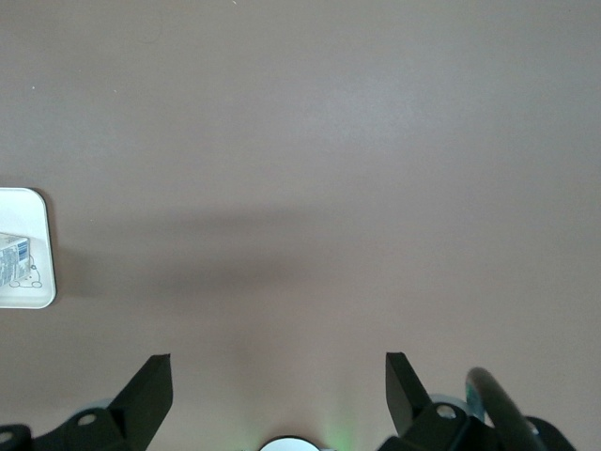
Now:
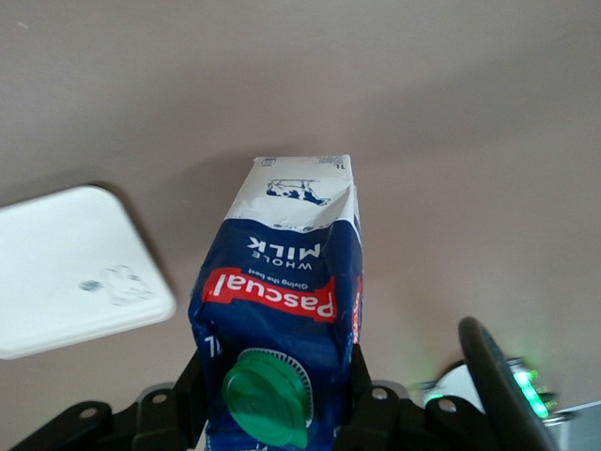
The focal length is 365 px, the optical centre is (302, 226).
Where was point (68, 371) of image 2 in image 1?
out of view
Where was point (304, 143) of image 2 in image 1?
[181, 204]
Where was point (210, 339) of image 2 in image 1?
moved
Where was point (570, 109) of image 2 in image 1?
[366, 233]
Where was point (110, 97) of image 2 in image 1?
[67, 139]
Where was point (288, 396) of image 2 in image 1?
moved
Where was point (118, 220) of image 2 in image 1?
[39, 219]
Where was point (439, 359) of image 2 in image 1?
[261, 428]
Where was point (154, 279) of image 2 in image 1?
[47, 273]
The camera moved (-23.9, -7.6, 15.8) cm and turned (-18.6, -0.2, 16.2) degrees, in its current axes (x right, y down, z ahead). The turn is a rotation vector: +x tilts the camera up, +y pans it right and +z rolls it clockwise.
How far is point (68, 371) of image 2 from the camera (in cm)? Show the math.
Match in image 1: out of view, so can't triangulate
Depth ≈ 58.3 cm
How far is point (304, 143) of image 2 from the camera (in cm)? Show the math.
Match in image 1: (181, 204)
Lens distortion: small
Without the rotation = (181, 204) rotated by (18.6, 0.2, -16.2) degrees = (156, 118)
Shift in x = 156 − 304 = -148 px
Pixels from centre = 156 − 302 = -146 px
Depth = (focal length × move right − pixels from centre × move ahead) ÷ shift = (365 × (-23.9) − (-146) × 15.8) ÷ (-148) = (-8723.5 − (-2306.8)) ÷ (-148) = -6416.7 ÷ (-148) = 43.4 cm
